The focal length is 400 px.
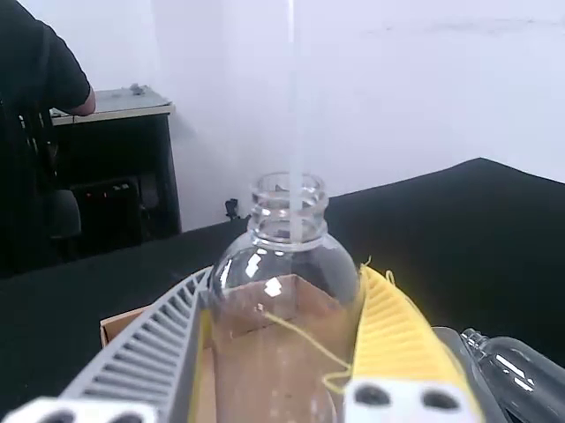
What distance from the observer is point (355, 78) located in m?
1.017

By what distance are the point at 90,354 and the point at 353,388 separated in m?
0.306

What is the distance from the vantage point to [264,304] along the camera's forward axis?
10.3 centimetres

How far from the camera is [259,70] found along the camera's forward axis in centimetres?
141.9

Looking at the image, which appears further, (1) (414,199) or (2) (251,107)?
(2) (251,107)

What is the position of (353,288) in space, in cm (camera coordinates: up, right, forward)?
(-2.2, 2.2, 10.7)

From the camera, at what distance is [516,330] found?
35.3 cm

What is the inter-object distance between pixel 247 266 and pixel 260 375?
1.14 inches

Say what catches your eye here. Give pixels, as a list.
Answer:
- clear bottle [284,207]

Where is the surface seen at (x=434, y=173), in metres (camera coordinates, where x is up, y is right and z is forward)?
(0.061, 0.298, 0.739)

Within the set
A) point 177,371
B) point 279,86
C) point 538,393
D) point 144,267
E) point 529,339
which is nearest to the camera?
point 177,371

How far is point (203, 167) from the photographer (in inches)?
73.20

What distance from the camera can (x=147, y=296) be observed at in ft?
1.291

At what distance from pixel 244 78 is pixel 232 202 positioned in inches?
24.38

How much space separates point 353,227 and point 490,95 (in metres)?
0.409

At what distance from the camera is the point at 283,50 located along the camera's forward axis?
125.2 centimetres

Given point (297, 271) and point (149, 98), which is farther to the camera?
point (149, 98)

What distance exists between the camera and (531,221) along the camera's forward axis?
1.817 feet
